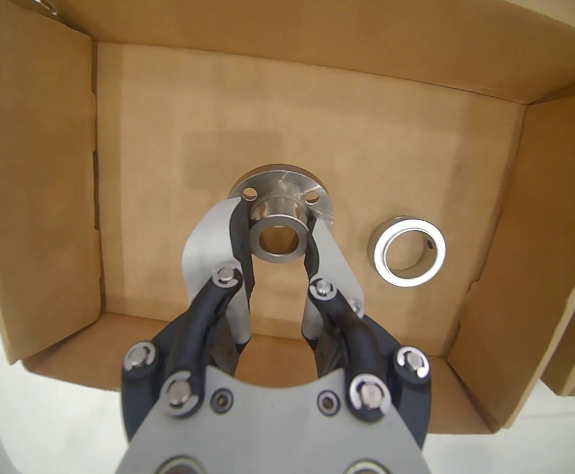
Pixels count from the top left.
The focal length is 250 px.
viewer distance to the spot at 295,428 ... 55 millimeters
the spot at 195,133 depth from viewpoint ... 162 millimeters
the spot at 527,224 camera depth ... 159 millimeters
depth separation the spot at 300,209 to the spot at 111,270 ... 60 millimeters
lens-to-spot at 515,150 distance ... 168 millimeters
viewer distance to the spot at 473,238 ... 185 millimeters
